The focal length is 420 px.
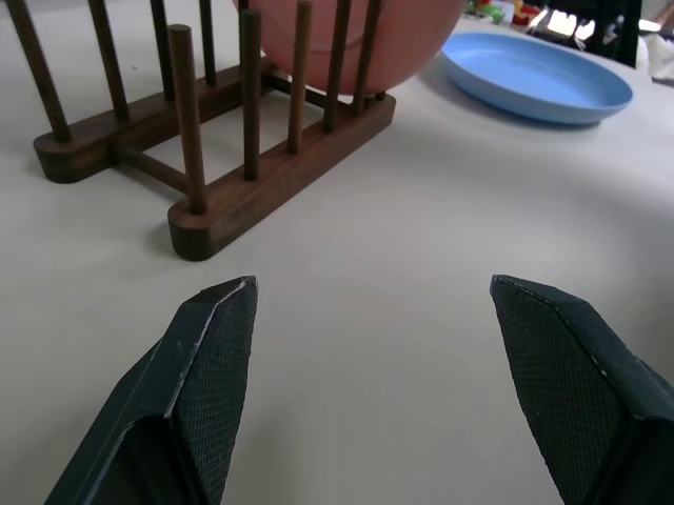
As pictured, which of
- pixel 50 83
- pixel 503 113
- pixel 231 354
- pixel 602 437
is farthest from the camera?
pixel 503 113

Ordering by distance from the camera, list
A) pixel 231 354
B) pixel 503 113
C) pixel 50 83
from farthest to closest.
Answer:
pixel 503 113
pixel 50 83
pixel 231 354

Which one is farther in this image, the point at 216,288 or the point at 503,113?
the point at 503,113

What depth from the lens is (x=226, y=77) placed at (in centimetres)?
31.2

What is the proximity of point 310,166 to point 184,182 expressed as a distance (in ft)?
0.244

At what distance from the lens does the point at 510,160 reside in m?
0.314

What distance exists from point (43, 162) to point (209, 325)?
207mm

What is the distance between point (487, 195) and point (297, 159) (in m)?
0.128

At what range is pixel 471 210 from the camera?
10.19 inches

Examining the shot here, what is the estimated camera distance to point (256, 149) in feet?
0.662

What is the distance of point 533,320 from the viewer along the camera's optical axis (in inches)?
3.27

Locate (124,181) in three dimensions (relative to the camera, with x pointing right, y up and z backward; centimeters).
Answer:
(-12.3, 4.2, -23.8)

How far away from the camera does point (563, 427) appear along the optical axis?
0.072m

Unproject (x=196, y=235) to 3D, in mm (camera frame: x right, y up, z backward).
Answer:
(-63, 9, -187)

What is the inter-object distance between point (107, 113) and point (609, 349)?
0.279 metres

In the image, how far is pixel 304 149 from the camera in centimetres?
24.4

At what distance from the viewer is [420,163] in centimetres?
29.5

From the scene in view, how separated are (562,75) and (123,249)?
1.578ft

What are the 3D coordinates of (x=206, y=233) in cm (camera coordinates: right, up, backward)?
(-5.9, 1.0, -18.8)

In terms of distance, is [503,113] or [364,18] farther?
[503,113]

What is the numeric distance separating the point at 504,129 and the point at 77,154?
0.317m

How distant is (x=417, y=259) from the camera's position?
22.0cm

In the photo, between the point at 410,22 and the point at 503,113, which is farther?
the point at 503,113
